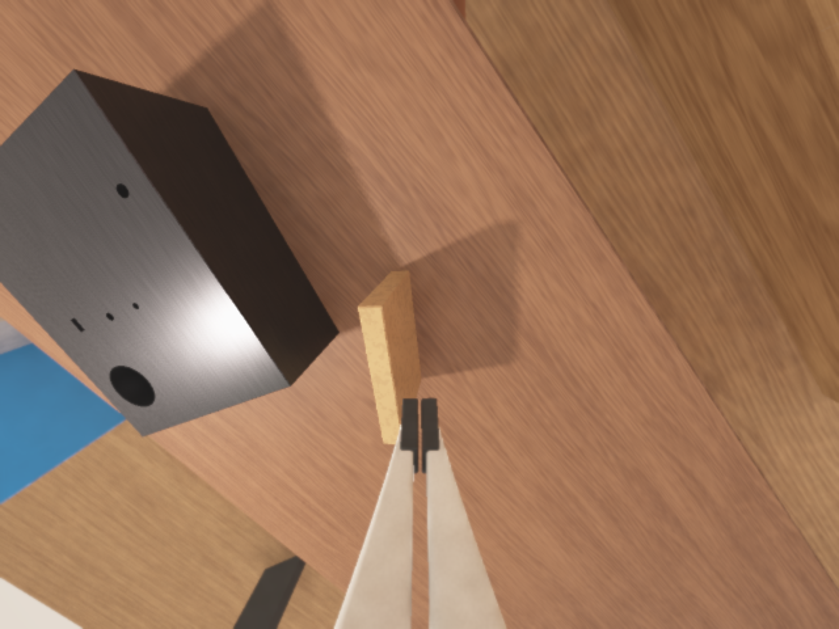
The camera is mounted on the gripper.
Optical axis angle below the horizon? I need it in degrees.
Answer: 65°
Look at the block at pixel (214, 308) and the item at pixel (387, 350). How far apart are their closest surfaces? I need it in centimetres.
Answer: 5.3 cm
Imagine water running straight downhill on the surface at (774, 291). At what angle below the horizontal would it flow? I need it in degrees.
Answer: 89°
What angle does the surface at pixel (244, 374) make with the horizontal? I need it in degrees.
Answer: 0°
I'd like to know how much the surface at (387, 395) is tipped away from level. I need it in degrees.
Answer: 1°
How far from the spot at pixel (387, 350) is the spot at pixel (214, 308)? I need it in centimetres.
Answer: 10.4 cm
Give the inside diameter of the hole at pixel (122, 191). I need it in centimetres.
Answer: 0.7 cm
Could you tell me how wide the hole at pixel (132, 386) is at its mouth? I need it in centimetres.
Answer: 3.5 cm
